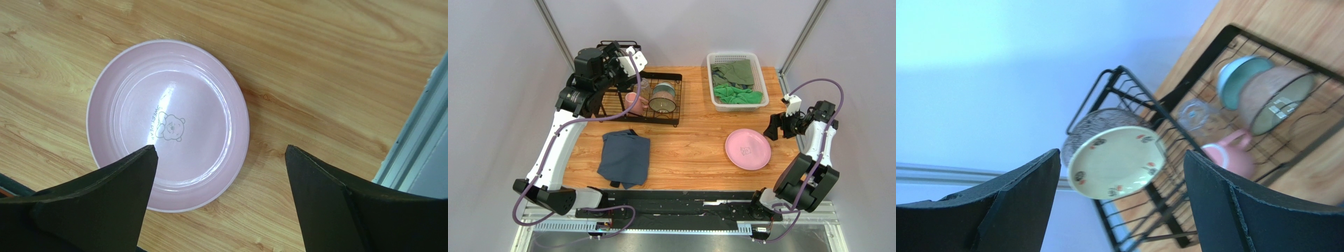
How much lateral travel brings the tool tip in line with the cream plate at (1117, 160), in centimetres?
Left by 0.9 centimeters.

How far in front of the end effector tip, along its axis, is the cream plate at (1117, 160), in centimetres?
11.0 centimeters.

